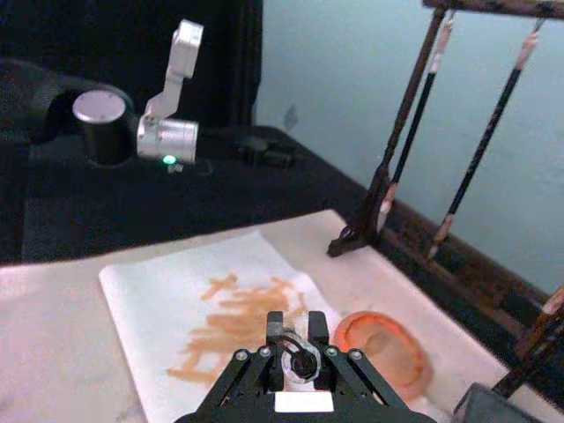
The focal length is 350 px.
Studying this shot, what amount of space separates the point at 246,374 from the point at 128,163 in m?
0.660

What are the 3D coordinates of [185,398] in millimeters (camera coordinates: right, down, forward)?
(-84, 167, 307)

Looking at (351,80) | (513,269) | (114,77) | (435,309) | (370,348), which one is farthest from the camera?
(114,77)

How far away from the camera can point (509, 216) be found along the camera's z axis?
1.617 ft

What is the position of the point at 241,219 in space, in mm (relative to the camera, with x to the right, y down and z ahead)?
(-64, 13, 571)

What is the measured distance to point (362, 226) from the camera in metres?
0.509

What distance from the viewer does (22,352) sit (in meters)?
0.328

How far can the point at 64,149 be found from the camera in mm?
713

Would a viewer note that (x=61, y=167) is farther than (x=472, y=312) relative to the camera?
Yes

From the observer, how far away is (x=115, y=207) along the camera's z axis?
556 mm

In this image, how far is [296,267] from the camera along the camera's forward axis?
0.485m

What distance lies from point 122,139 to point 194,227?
168mm

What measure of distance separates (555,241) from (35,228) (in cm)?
70.5

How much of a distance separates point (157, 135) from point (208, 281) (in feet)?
0.642

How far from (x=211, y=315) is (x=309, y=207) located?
301mm

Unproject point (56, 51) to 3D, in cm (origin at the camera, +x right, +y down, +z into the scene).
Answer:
(-52.2, -37.6, 80.4)

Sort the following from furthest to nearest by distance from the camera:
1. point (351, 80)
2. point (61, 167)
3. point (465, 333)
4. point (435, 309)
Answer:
point (351, 80) > point (61, 167) > point (435, 309) > point (465, 333)

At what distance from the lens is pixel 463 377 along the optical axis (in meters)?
0.364

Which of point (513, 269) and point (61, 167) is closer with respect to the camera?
point (513, 269)

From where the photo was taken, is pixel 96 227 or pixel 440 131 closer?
pixel 96 227

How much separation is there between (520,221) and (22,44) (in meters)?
1.030

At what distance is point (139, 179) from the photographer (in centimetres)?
64.3

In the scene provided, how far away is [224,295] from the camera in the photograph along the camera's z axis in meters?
0.418
